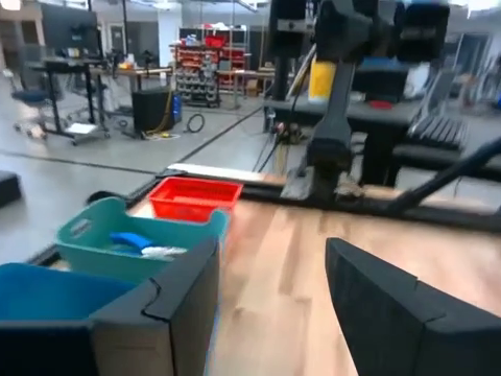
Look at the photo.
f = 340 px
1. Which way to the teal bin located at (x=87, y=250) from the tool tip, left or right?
Left.
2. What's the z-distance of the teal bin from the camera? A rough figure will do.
38 cm.
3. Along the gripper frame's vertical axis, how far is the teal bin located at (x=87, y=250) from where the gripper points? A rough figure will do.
Down 13 cm.
